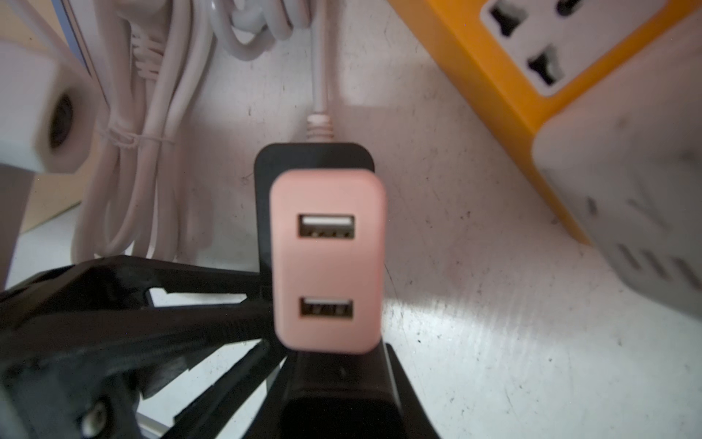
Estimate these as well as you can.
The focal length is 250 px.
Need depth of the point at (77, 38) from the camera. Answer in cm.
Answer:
15.3
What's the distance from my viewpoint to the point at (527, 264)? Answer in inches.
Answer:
4.5
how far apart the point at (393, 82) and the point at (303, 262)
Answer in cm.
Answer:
9.3
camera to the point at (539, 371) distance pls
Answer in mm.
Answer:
121
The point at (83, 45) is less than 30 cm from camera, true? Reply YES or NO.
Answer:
YES
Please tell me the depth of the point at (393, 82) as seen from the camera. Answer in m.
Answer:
0.114
